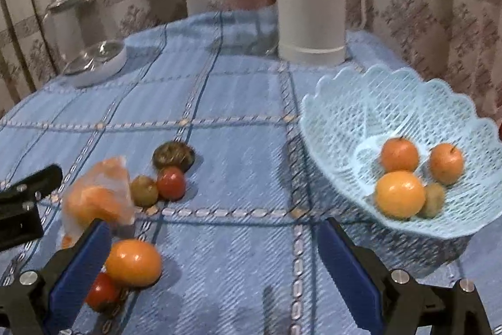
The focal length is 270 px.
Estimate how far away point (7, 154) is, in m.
0.345
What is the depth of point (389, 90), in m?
0.255
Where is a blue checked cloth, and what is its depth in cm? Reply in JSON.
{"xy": [245, 305], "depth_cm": 15.7}
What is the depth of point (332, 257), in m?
0.094
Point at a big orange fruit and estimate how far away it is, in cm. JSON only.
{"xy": [400, 195], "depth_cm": 16.1}
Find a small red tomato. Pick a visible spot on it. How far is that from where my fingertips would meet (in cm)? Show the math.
Where the fingertips would meet: at (213, 221), depth ≈ 12.9 cm
Small red tomato: at (172, 179), depth ≈ 23.4 cm
Ahead = object depth − fingertip depth = 23.4 − 12.9 = 10.5 cm
Right of the fingertips ≈ -3.6 cm
Down from the fingertips ≈ -0.8 cm
Straight-line distance = √(ahead² + right² + down²) = √(10.5² + (-3.6)² + (-0.8)²) = 11.1 cm
